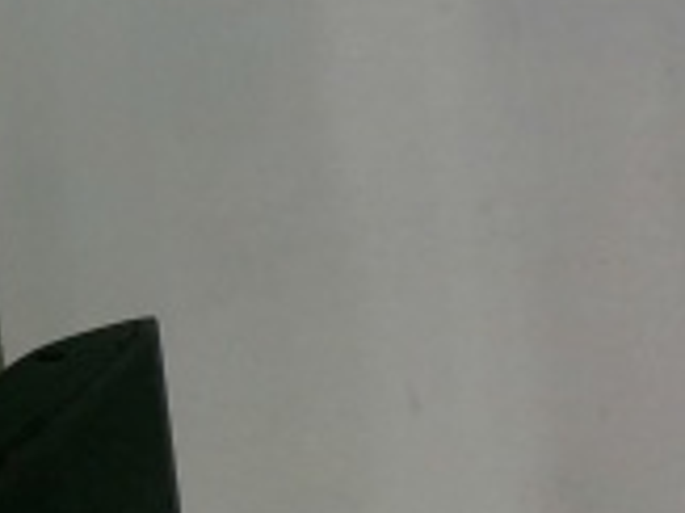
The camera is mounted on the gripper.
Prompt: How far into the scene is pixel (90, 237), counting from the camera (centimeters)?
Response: Approximately 27.1 cm

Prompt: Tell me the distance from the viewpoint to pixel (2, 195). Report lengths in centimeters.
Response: Approximately 27.5 cm

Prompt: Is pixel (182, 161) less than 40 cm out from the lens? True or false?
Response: True

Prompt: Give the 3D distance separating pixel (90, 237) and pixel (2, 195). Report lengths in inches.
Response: Approximately 1.1 in

